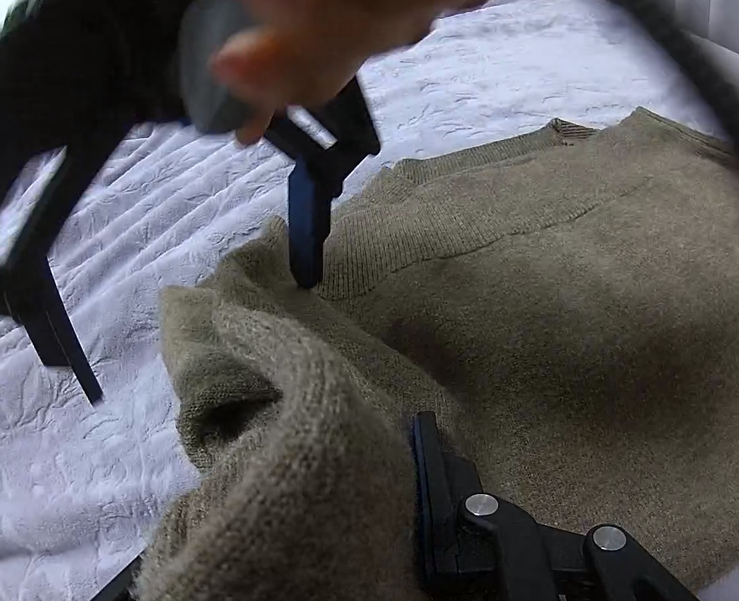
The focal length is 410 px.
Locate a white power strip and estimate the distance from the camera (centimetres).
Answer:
I'd need a view that shows the white power strip, and this one doesn't.
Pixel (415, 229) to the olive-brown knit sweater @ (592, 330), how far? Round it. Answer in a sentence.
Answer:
The segment joining pixel (415, 229) and the olive-brown knit sweater @ (592, 330) has a length of 11 cm.
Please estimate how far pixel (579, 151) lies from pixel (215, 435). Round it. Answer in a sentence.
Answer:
A straight line from pixel (579, 151) to pixel (215, 435) would be 27 cm long.
